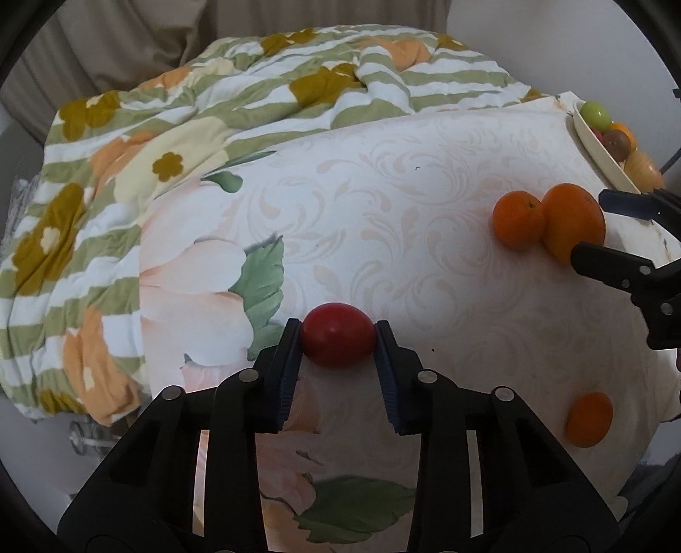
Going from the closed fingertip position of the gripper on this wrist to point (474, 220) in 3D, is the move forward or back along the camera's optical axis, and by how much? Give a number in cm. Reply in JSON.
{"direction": "forward", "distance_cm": 2.1}

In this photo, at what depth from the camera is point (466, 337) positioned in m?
0.123

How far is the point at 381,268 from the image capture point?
141 millimetres

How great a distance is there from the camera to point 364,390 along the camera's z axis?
4.52 inches

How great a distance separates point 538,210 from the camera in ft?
0.392

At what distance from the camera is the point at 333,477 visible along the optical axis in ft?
0.313

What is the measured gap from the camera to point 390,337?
0.330ft

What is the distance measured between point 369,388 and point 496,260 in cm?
10.5

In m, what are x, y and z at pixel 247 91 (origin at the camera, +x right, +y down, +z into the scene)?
(-0.219, -0.407, 0.506)

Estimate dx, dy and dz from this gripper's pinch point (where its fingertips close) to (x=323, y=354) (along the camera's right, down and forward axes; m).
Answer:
(-0.006, 0.003, -0.030)

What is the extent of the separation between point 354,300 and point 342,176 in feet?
0.276

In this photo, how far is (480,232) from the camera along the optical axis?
5.83 inches

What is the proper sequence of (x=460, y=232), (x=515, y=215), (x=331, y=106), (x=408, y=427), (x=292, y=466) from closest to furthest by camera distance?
(x=408, y=427)
(x=292, y=466)
(x=515, y=215)
(x=460, y=232)
(x=331, y=106)

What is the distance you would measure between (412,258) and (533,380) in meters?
0.106

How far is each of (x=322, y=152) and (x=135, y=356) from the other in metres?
0.408

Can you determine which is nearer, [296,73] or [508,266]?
[508,266]

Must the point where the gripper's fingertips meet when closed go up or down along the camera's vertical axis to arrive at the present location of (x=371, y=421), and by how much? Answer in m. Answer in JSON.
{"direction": "down", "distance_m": 0.042}

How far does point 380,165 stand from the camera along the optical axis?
172 mm

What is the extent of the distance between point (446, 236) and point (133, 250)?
497 millimetres

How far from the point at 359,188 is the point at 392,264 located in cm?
5.6

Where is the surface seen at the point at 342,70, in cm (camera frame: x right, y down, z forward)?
(1.0, -46.6, 52.1)

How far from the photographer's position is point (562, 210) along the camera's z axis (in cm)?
11.6

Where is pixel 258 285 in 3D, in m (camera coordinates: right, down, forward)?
(-0.044, 0.014, 0.138)

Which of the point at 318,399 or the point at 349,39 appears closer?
the point at 318,399

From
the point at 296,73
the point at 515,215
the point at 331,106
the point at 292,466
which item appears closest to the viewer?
the point at 292,466

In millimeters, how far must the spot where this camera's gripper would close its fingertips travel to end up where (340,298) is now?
16
